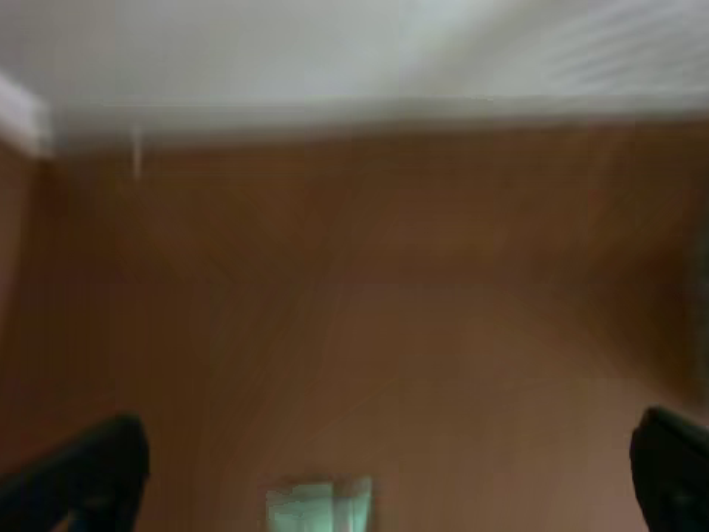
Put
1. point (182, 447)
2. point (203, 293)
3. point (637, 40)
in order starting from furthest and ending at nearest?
point (203, 293), point (182, 447), point (637, 40)

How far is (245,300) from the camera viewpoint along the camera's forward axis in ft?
1.543

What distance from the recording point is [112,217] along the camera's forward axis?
52.3cm

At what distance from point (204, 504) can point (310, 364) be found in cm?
14.7

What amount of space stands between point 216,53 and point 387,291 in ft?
0.840

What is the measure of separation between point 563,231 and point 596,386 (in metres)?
0.142

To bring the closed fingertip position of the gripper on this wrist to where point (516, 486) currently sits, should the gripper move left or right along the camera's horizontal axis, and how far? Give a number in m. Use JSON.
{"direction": "right", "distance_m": 0.124}

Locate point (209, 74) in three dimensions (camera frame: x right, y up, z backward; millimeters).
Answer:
(-132, 175, -451)

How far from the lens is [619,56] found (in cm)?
38.9

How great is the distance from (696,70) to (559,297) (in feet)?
0.770

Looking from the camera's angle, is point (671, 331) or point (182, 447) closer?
point (671, 331)

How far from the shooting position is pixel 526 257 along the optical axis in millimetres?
432

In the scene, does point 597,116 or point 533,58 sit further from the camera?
point 597,116

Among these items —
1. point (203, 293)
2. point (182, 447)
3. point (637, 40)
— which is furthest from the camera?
point (203, 293)

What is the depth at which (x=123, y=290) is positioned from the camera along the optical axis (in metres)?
0.497

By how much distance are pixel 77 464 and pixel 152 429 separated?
41.7 centimetres

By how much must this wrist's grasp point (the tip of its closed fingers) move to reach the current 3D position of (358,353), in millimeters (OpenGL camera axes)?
(-4, -45, -341)

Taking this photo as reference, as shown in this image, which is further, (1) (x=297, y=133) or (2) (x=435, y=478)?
(1) (x=297, y=133)

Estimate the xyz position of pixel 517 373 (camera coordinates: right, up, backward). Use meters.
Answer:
(0.142, -0.093, -0.405)

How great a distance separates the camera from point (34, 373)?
19.22 inches

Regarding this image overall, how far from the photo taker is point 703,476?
0.229 feet

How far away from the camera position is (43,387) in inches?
18.97

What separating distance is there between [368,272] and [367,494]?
193mm

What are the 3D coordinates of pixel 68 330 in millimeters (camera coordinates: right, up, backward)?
(-278, -63, -495)

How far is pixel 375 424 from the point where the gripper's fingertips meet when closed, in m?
0.337

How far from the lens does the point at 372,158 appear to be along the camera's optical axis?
1.605 feet

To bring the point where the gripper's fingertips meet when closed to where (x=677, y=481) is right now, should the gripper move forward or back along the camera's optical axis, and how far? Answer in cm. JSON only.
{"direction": "back", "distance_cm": 1.9}
